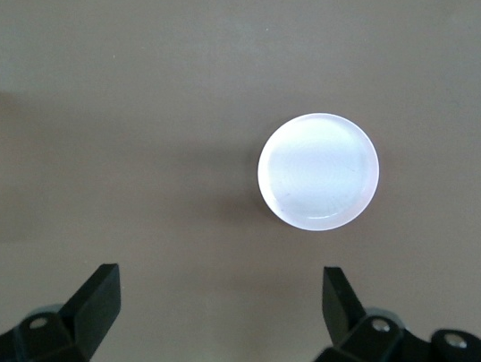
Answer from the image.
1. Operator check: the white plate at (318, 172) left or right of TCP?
Right
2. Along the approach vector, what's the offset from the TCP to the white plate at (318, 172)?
Roughly 38.1 cm
